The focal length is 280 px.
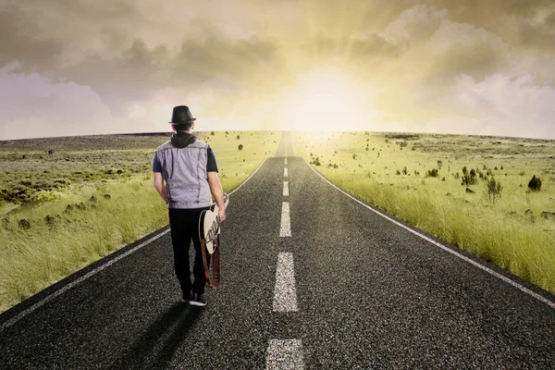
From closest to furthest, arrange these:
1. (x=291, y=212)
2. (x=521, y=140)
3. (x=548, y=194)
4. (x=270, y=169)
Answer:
1. (x=291, y=212)
2. (x=548, y=194)
3. (x=270, y=169)
4. (x=521, y=140)

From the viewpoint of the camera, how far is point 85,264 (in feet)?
17.7

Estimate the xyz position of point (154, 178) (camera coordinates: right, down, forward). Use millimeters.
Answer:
(-1457, -71, 3377)

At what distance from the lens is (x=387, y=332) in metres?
2.98

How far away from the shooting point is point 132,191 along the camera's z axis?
1478 cm

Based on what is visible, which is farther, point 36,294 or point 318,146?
point 318,146

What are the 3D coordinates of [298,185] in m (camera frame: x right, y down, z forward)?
(1.04, 0.02, 14.26)

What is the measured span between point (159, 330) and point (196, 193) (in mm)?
1526

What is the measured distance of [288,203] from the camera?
9938 millimetres

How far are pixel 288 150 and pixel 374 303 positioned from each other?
4552 cm

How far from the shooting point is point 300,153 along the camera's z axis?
45.4 metres

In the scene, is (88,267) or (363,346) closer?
(363,346)

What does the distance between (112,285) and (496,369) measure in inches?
183

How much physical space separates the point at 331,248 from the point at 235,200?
6.04 meters

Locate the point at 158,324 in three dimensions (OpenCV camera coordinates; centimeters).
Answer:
(-133, 156, 319)

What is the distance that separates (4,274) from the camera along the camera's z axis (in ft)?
16.8

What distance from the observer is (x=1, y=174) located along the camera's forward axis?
966 inches

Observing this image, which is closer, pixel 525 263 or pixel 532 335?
pixel 532 335

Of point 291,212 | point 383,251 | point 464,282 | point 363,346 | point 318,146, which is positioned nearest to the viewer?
point 363,346

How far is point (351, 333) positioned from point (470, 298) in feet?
6.30

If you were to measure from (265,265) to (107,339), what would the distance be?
7.82ft

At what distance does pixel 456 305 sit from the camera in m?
3.53

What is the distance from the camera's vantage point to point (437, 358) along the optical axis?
261cm
